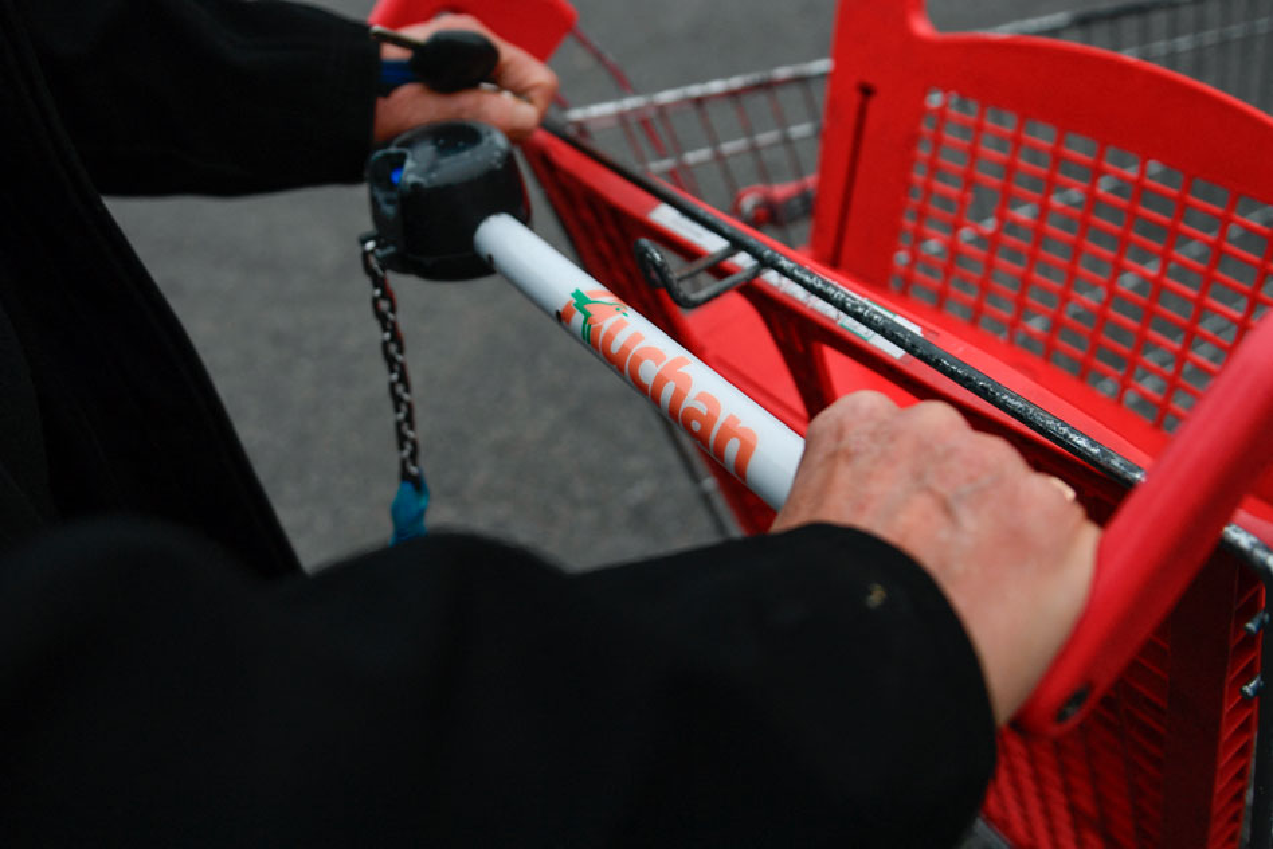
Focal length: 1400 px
Using depth, how far is the metal chain at (395,364) from the white plastic tube at (647,359)? Roughly is fine.
Answer:
about 7 in
Using depth, how far is the black plastic coin lock at (442,198) from the point at (66,441)? Roughly is fine.
Answer:
about 9 in
Using depth, how far is the point at (265,562) from the point at (847,642)? Roughly is fine.
Answer:
about 18 in
If you measured from the camera, how much farther would the black plastic coin lock at (442,198) be than the white plastic tube at (647,359)? Roughly is fine.
Answer:
about 4 in
Along the viewing direction, how far away is the metal chain? Roughly is fine.
Answer:
about 28 in
The point at (66,441) — depth? Roughly is fine.
Answer:
about 27 in
How far is the point at (265,562) from where the picture was taken? Roughly is fine.
Answer:
about 32 in
Depth to the point at (903,607), please. Roughly is fine.
Answer:
about 18 in
